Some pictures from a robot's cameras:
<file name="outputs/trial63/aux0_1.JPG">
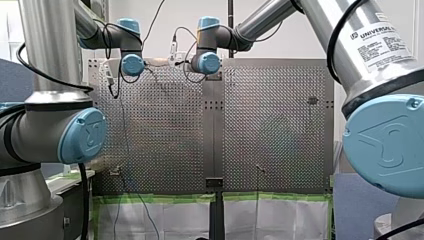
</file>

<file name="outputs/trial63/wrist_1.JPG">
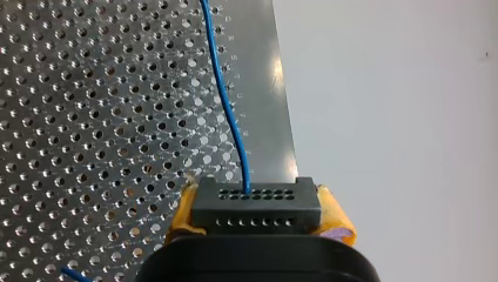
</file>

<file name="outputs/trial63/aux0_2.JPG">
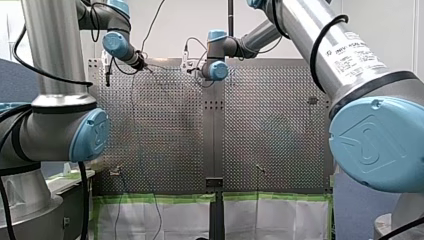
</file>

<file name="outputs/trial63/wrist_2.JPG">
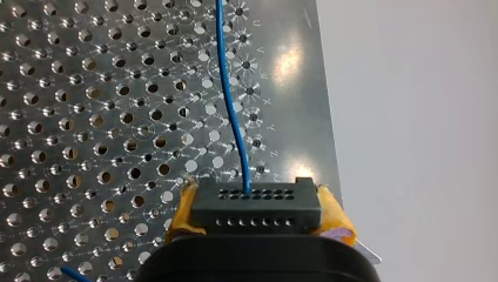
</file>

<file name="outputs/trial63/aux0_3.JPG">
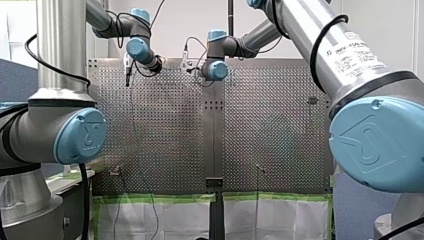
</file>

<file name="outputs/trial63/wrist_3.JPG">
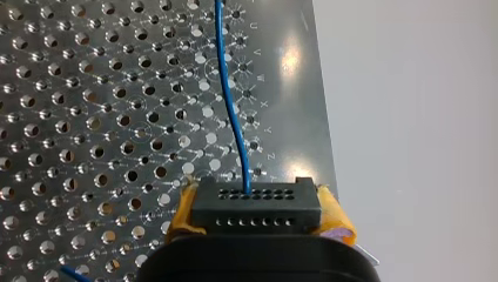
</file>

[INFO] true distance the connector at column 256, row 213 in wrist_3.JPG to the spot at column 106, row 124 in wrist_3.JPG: 17.9 cm
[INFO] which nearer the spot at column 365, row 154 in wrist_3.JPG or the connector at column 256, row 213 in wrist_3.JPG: the connector at column 256, row 213 in wrist_3.JPG
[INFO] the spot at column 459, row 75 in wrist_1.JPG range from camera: 86.4 cm
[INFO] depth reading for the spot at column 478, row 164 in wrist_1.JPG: 86.5 cm
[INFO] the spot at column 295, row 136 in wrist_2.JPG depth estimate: 27.0 cm
